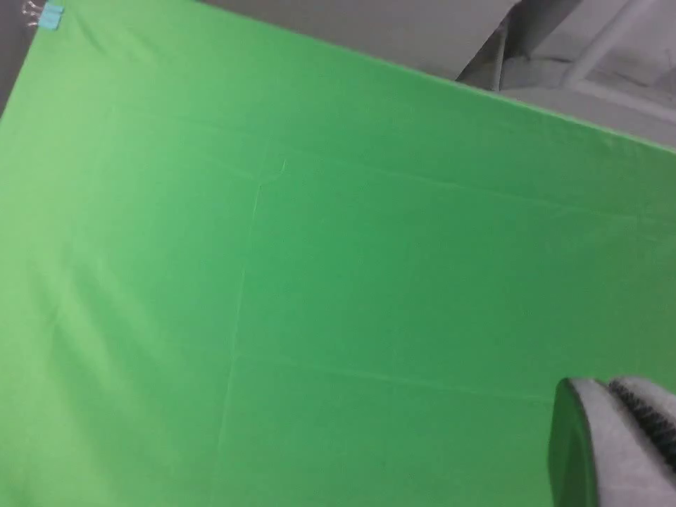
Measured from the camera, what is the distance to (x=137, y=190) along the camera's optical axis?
669 mm

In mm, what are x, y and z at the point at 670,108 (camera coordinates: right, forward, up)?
(1366, 2593, 599)

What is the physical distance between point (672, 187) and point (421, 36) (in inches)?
56.28

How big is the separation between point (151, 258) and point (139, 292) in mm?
37

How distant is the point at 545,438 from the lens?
27.46 inches

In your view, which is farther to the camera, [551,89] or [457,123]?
[551,89]

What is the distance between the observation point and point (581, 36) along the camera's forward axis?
7.660 ft

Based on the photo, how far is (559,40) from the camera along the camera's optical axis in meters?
2.372

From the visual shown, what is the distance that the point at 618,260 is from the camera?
0.791 meters

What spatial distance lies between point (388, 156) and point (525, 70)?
6.409 feet

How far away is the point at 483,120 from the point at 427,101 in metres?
0.077

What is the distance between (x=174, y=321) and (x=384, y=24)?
166.7 centimetres

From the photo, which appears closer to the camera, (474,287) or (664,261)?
(474,287)

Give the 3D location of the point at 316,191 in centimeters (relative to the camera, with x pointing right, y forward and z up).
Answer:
(-2.4, 71.3, 7.0)

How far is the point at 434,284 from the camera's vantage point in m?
0.716

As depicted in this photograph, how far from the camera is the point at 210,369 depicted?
24.88 inches

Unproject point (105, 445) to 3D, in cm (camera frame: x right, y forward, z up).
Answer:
(-21.2, 59.1, -17.6)

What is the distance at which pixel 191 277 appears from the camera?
0.654 m

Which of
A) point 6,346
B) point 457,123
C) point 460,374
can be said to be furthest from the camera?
point 457,123

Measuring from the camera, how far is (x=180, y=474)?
0.596 meters

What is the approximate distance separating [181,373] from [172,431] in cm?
5.4

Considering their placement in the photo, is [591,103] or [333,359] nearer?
[333,359]

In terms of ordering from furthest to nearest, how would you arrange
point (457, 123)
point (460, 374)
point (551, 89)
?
1. point (551, 89)
2. point (457, 123)
3. point (460, 374)
